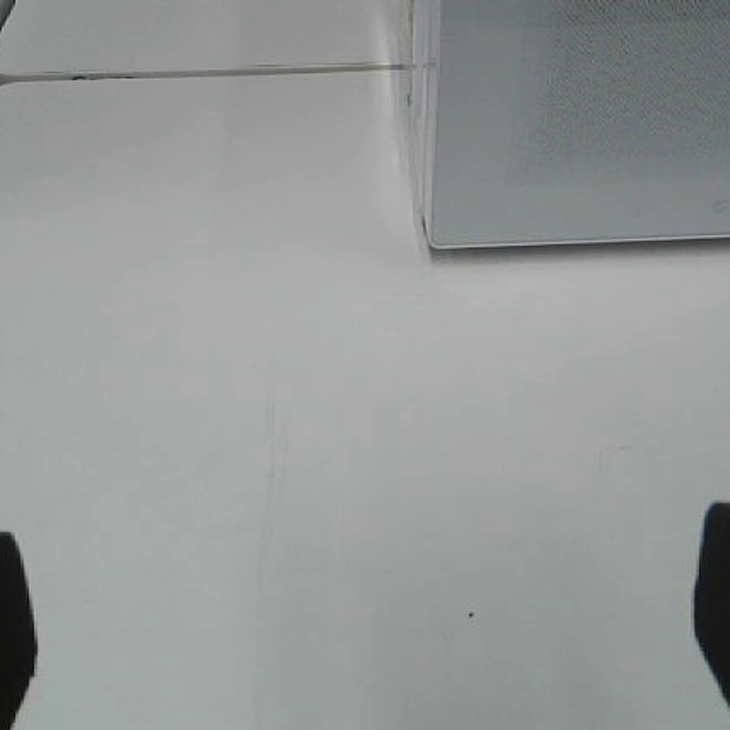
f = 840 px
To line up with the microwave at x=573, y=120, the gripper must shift right.
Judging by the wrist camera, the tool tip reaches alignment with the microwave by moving up.
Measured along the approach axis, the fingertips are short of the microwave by 38.5 centimeters.
